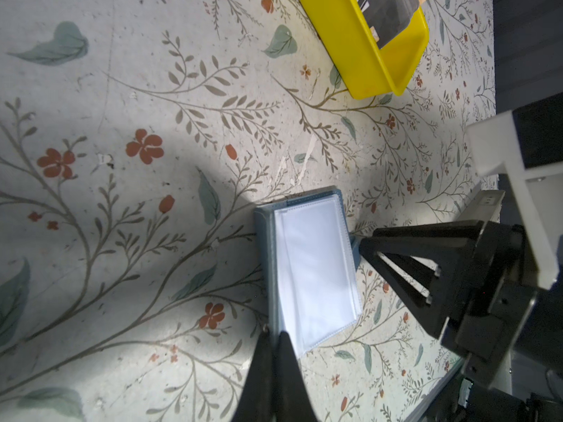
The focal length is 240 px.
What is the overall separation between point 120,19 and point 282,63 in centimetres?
10.0

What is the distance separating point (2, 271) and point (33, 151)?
0.046 metres

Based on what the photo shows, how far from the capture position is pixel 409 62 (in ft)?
0.687

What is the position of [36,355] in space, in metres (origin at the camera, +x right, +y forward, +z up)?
(-0.102, 0.093, -0.056)

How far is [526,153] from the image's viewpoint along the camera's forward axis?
0.119 m

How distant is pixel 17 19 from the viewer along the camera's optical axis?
91 mm

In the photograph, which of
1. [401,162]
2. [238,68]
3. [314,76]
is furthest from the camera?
[401,162]

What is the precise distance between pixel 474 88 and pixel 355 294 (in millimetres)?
444

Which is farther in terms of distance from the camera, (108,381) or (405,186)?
(405,186)

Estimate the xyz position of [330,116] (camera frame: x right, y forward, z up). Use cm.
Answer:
(4.1, 20.2, 7.5)

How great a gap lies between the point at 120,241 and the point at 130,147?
0.142 feet

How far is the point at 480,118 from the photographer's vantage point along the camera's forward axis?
0.441 m

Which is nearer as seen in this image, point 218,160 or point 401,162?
point 218,160

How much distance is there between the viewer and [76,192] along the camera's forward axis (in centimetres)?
10.1

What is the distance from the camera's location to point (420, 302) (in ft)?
0.534

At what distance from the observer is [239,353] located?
149 mm

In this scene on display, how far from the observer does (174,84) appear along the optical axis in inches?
4.99
